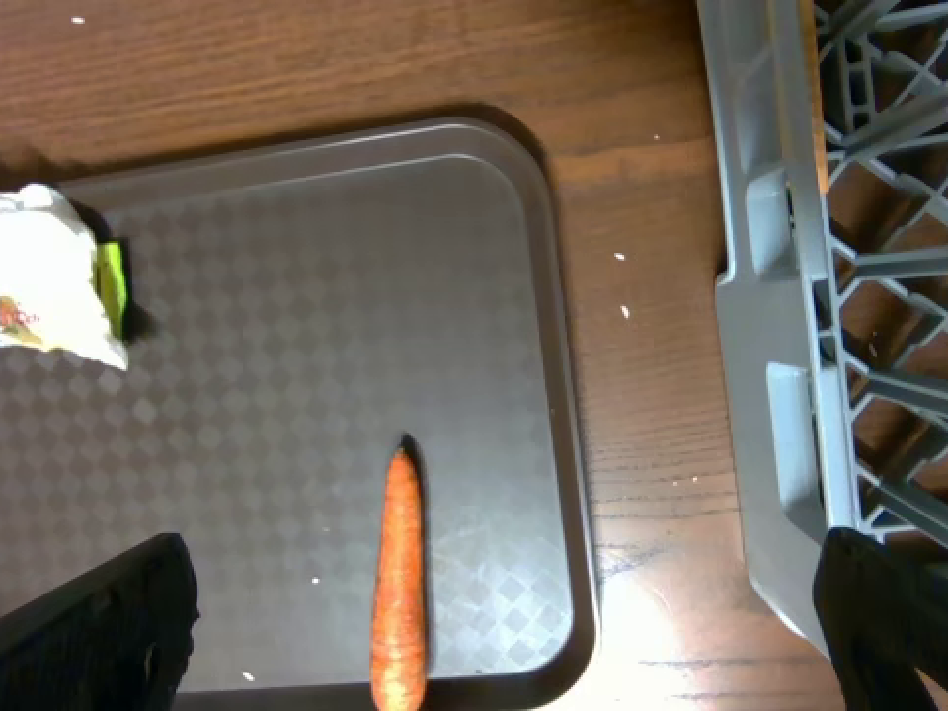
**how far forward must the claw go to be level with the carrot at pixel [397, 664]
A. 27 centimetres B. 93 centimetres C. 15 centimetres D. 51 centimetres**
C. 15 centimetres

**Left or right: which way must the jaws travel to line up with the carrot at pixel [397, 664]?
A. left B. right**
A. left

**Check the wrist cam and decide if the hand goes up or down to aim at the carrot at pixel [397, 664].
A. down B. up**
A. down

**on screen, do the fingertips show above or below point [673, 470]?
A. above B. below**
B. below

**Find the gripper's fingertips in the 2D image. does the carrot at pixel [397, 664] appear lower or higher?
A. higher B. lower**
B. lower

